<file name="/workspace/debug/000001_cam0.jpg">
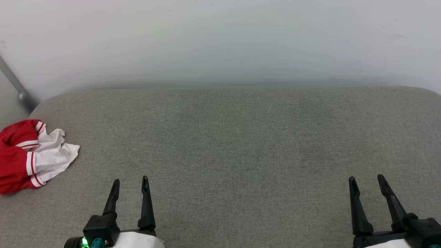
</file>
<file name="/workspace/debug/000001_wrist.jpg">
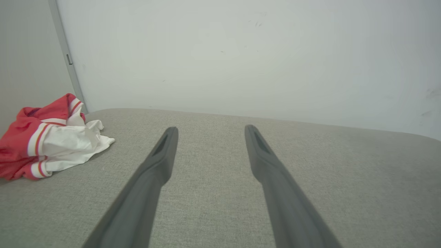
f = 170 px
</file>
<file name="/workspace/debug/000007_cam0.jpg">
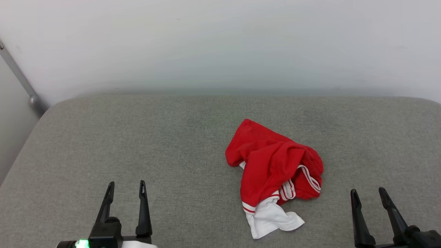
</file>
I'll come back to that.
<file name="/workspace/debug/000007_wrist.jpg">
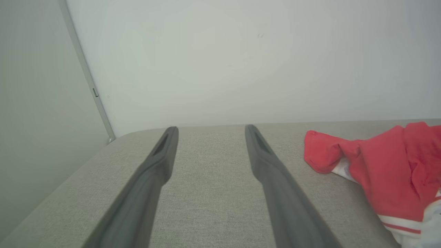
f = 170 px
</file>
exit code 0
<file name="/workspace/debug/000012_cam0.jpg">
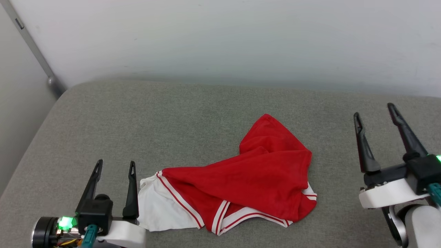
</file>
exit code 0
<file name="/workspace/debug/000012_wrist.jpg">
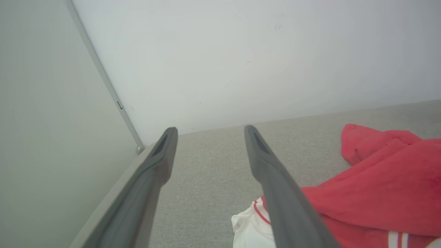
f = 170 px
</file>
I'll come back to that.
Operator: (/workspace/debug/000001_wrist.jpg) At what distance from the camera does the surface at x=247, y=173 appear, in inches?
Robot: 11.1 in
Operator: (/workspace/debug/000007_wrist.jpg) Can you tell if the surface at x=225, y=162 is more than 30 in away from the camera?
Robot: no
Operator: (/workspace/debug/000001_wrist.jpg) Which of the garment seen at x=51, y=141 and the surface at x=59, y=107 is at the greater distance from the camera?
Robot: the surface at x=59, y=107
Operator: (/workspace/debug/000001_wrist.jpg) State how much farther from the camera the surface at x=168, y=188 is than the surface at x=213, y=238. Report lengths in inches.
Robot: 2.1 in
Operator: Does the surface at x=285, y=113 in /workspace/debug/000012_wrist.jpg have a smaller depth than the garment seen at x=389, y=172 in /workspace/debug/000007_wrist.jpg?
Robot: no
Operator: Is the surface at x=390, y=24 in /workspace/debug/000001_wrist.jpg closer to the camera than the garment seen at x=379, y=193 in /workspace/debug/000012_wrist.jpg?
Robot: no
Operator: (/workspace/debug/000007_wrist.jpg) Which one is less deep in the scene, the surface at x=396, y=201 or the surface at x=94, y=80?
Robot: the surface at x=396, y=201
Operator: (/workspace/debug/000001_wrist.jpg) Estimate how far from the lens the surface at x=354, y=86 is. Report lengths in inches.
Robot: 23.6 in
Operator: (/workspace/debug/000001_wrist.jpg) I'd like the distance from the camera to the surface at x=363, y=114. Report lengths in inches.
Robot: 25.5 in
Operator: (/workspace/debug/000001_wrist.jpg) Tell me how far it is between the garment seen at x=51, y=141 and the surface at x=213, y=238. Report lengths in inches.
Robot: 10.8 in
